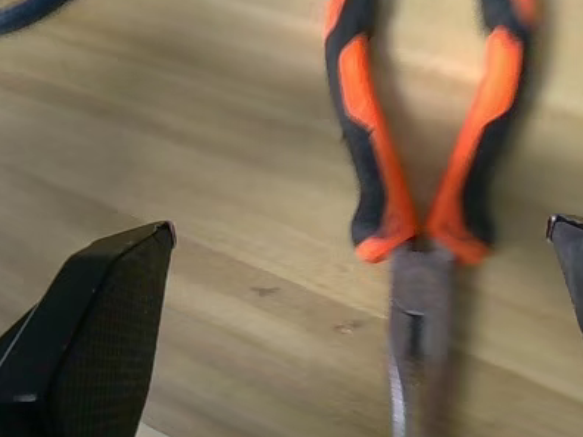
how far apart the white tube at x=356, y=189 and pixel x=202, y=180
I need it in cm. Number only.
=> not visible
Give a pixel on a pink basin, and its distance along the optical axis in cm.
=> pink basin not found
